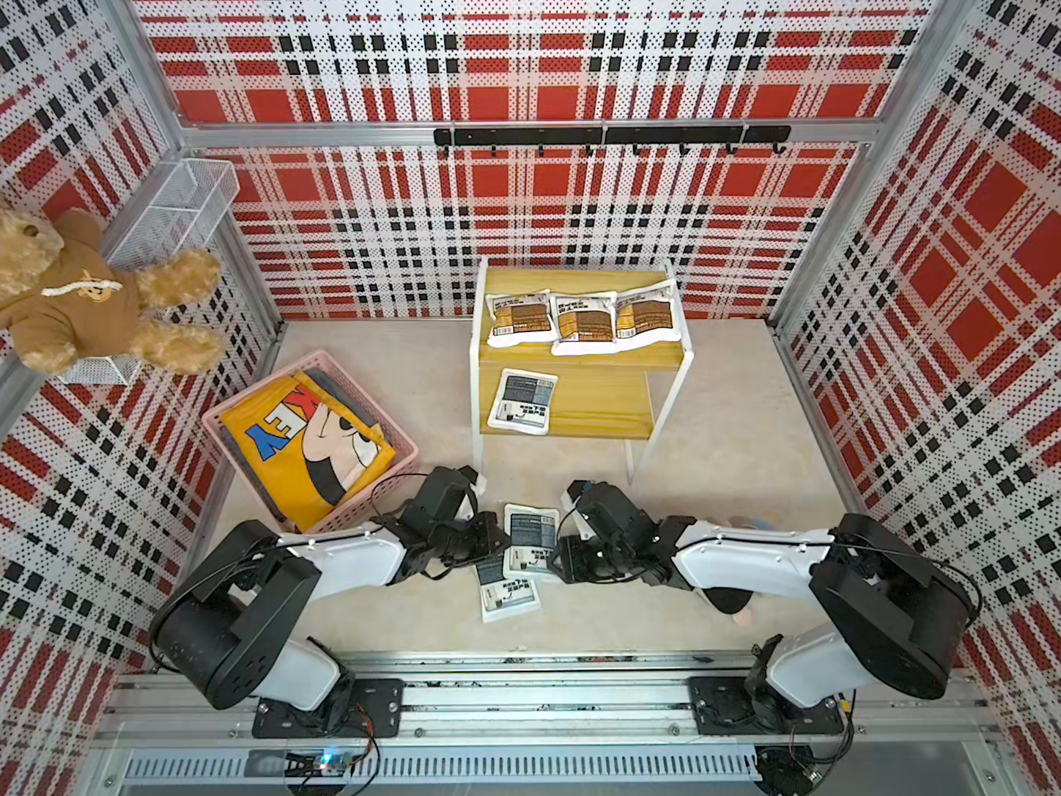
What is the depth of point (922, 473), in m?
0.863
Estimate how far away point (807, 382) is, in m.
1.186
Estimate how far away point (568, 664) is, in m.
0.815
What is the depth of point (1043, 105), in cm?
66.8
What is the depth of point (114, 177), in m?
0.783
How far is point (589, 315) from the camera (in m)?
0.746
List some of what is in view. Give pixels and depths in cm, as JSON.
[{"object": "black hook rail", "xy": [776, 136], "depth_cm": 90.6}, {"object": "brown teddy bear", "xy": [58, 289], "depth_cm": 55.5}]
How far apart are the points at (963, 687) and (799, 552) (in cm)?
56.4
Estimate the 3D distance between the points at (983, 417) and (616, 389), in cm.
51.1
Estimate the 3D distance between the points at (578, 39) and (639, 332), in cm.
46.9
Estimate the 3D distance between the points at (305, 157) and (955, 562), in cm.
124.5
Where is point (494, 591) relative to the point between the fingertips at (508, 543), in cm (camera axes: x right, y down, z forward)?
-2.2, 6.4, -3.9
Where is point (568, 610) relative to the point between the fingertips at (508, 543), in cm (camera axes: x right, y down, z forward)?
9.4, 9.0, -4.4
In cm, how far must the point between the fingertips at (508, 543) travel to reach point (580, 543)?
14.2
